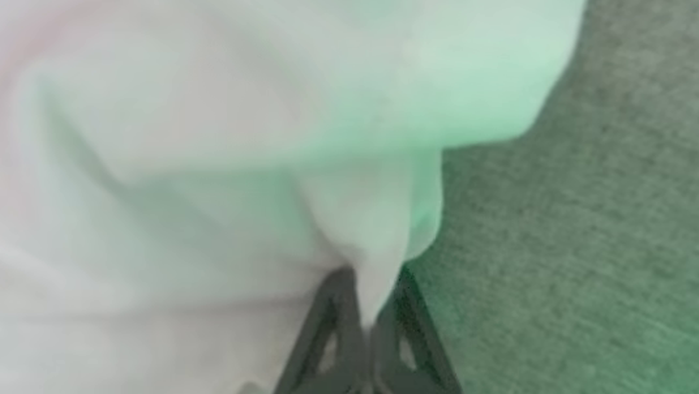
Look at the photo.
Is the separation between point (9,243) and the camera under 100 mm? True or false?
True.
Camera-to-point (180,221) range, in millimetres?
About 85 mm.
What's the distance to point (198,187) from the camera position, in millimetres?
About 83 mm.
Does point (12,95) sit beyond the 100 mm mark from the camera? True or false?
False.
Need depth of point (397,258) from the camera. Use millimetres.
About 81 mm.
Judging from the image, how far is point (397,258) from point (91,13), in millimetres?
About 50 mm.
